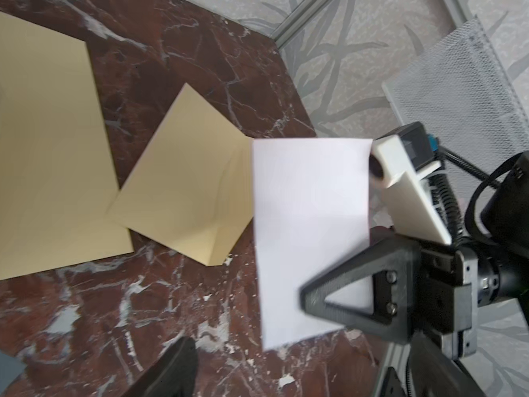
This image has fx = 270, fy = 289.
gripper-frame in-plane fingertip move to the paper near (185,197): 140 mm left, 55 mm down.
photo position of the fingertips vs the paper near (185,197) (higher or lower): Lower.
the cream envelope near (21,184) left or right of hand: Left.
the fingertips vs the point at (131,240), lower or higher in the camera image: Lower.
